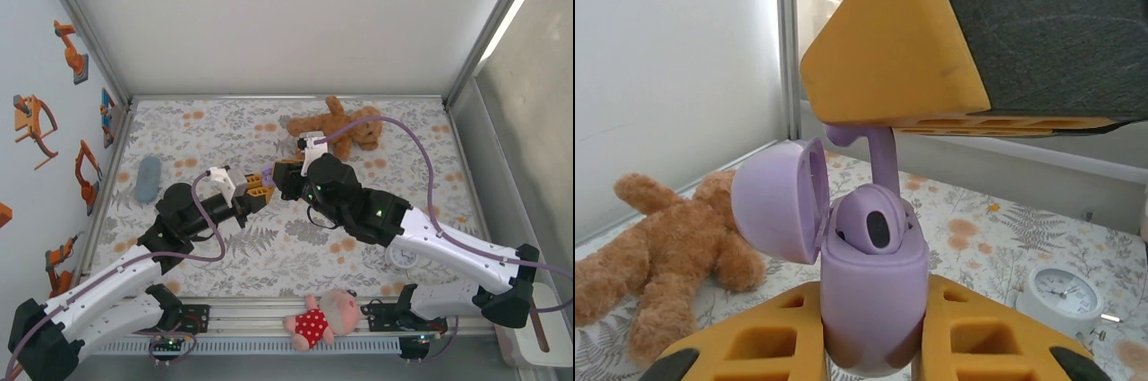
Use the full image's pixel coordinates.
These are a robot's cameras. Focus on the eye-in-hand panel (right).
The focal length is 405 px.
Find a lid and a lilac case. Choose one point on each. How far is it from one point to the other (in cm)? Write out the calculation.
Lid: pixel (776, 199), depth: about 7.0 cm
Lilac case: pixel (874, 280), depth: about 6.7 cm
Difference across the image: about 2.1 cm
Depth difference = 7.0 - 6.7 = 0.3 cm
Straight-line distance = sqrt(difference across the image^2 + depth difference^2) = sqrt(2.1^2 + 0.3^2) = 2.1 cm
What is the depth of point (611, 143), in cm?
63.4
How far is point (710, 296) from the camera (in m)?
0.49
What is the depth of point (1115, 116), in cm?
6.8
